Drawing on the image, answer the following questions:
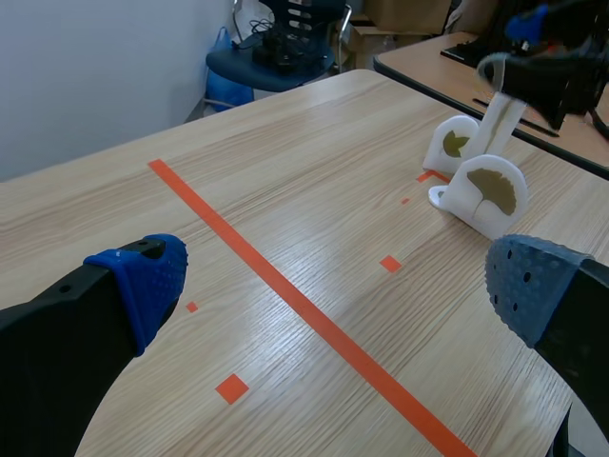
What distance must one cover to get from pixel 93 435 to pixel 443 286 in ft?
1.149

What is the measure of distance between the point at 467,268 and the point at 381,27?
7.316ft

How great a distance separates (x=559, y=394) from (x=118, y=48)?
55.50 inches

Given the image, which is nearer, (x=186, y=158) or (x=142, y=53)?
(x=186, y=158)

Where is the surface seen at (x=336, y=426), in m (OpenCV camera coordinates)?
(0.022, 0.152, 0.297)

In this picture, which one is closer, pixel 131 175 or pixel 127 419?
pixel 127 419

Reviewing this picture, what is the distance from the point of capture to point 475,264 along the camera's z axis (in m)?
0.438

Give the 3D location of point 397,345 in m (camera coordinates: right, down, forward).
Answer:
(0.084, 0.103, 0.354)

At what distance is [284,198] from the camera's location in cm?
48.6

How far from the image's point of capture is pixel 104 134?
1205mm

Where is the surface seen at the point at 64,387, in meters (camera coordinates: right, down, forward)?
(-0.047, 0.029, 0.071)

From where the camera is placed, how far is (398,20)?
86.93 inches

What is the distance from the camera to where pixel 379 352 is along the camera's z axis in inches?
13.63

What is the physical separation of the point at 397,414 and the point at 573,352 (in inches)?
10.03

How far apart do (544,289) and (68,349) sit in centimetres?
10.7

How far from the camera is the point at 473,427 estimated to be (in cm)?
30.7

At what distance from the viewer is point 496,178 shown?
0.425 m

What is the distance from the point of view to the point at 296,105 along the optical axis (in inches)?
26.36

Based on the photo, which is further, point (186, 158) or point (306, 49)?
point (306, 49)

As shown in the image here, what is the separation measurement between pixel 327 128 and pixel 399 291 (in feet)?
1.100

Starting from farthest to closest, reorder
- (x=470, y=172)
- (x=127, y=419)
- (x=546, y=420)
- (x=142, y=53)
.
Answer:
1. (x=142, y=53)
2. (x=470, y=172)
3. (x=546, y=420)
4. (x=127, y=419)

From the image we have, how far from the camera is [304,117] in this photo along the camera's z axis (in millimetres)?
642

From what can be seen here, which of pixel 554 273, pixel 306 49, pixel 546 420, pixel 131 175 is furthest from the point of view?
pixel 306 49
